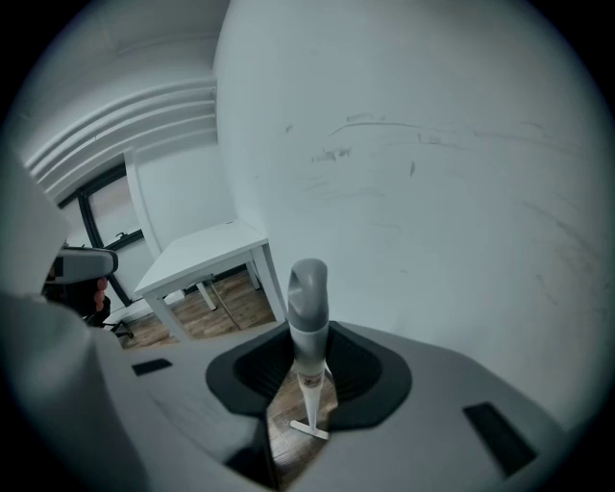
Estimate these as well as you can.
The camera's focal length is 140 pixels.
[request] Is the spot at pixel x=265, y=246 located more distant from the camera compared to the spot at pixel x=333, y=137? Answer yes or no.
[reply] yes
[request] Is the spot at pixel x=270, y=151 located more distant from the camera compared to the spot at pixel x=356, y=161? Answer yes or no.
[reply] yes
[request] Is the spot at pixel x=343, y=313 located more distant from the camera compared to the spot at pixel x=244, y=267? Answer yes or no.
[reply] no
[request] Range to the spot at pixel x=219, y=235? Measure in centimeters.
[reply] 78.0
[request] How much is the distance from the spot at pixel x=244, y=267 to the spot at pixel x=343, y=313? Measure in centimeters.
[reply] 187.1
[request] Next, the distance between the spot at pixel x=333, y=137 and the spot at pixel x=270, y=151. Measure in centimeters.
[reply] 23.6
